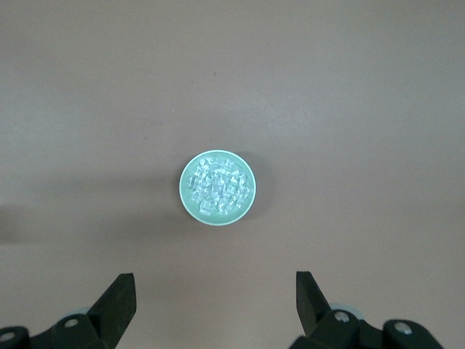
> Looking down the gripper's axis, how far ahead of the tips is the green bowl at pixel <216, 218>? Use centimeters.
35.5 centimeters
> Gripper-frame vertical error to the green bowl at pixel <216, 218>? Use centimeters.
down by 6.1 centimeters
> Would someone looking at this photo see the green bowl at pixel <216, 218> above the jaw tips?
yes
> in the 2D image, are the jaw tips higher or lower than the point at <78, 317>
higher
